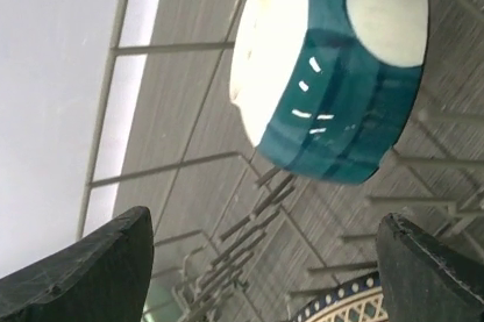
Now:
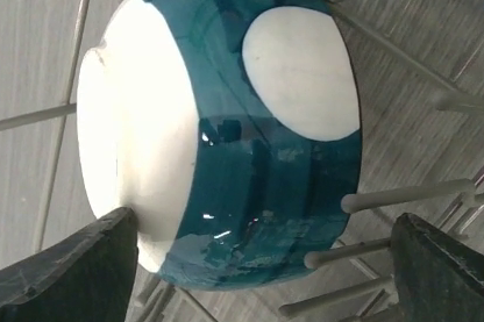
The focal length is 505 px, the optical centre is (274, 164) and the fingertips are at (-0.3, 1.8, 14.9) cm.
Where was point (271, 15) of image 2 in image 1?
out of view
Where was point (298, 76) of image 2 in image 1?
[383, 15]
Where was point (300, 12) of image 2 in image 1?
out of view
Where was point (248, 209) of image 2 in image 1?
[324, 100]
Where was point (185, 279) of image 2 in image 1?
[275, 150]
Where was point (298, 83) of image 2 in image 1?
[382, 20]
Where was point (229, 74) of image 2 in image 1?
[334, 4]
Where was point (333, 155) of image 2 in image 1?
[394, 75]
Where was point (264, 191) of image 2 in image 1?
[338, 89]
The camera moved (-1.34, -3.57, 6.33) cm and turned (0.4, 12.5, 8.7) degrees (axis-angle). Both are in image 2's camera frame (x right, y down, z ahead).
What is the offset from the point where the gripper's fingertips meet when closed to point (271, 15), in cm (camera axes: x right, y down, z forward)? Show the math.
Same point in image 1: out of view, so can't triangulate
Depth by eye ≈ 14.0 cm
Right of the camera = (x - centre x) · depth / focal length = (271 - 274) · 14.0 / 505 = -0.1 cm
Down from the camera = (y - centre y) · depth / focal length = (15 - 164) · 14.0 / 505 = -4.1 cm
Offset = (right, down, depth) - fingertips = (-0.1, -4.1, 14.0) - (-0.3, 1.8, 14.9) = (0.2, -5.9, -0.9) cm
Between the fingers? no
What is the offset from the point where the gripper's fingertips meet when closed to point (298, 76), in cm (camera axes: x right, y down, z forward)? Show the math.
Same point in image 1: (383, 15)
Lens distortion: small
With the camera's turn undone = (383, 15) rotated by (-0.4, -12.5, -8.7) degrees = (249, 15)
Parallax in y = 15 - 76 = -61 px
Pixels from centre = 15 - 164 = -149 px
Depth = (focal length · move down - pixels from centre · move ahead) / parallax = (505 · (-3.57) - (-149) · 6.33) / (-61) = (-1802.85 - (-943.17)) / (-61) = -859.68 / (-61) = 14.1 cm
Right of the camera = (x - centre x) · depth / focal length = (298 - 274) · 14.1 / 505 = 0.7 cm
Down from the camera = (y - centre y) · depth / focal length = (76 - 164) · 14.1 / 505 = -2.5 cm
Offset = (right, down, depth) - fingertips = (0.7, -2.5, 14.1) - (-0.3, 1.8, 14.9) = (1.0, -4.3, -0.8) cm
Between the fingers? no
